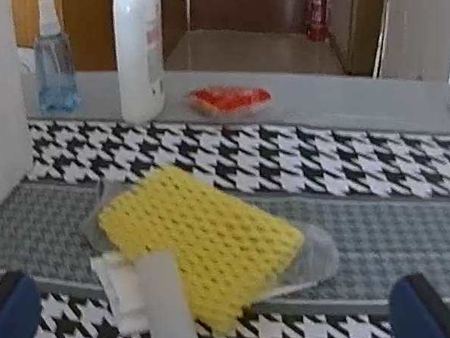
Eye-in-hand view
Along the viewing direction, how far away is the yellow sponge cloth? about 251 millimeters
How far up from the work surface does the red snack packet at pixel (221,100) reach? about 25 millimeters
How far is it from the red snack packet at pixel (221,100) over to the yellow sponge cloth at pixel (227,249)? about 242 millimeters
